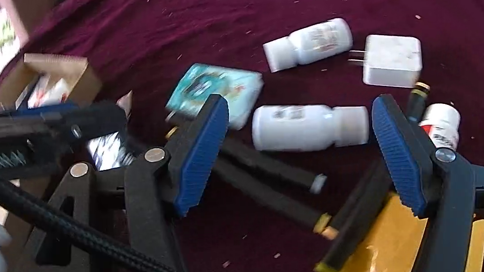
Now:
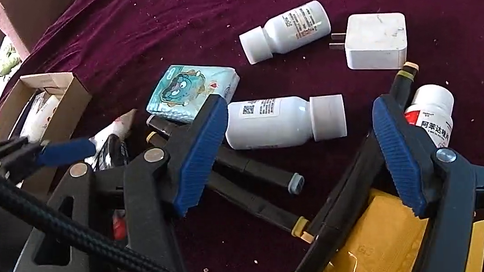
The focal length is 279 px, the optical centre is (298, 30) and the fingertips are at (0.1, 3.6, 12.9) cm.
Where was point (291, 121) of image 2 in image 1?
[316, 128]
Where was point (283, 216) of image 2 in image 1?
[307, 213]
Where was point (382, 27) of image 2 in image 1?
[399, 48]
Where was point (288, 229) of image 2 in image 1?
[311, 225]
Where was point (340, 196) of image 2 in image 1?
[361, 196]
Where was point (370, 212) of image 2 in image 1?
[388, 210]
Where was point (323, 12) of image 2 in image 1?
[347, 30]
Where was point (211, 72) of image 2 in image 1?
[236, 75]
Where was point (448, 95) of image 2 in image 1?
[455, 113]
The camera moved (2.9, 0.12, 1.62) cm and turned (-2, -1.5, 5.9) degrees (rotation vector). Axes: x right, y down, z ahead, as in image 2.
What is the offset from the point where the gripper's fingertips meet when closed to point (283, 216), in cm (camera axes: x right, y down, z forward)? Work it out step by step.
Match in image 1: (307, 213)
Lens distortion: too large to triangulate
Depth ≈ 13.0 cm
Right of the camera ≈ -0.8 cm
Down from the camera ≈ 10.3 cm
From the fingertips = (right, down, depth) − fingertips = (-0.8, 10.3, 13.0) − (0.1, 3.6, 12.9) = (-0.9, 6.7, 0.1) cm
If I closed now, would that point be between the fingertips? no
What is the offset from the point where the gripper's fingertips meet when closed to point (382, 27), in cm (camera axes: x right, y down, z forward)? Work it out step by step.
Match in image 1: (399, 48)
Lens distortion: too large to triangulate
Depth ≈ 21.8 cm
Right of the camera ≈ 6.8 cm
Down from the camera ≈ -0.3 cm
From the fingertips = (right, down, depth) − fingertips = (6.8, -0.3, 21.8) − (0.1, 3.6, 12.9) = (6.7, -3.9, 8.9) cm
If I closed now, would that point be between the fingertips? no
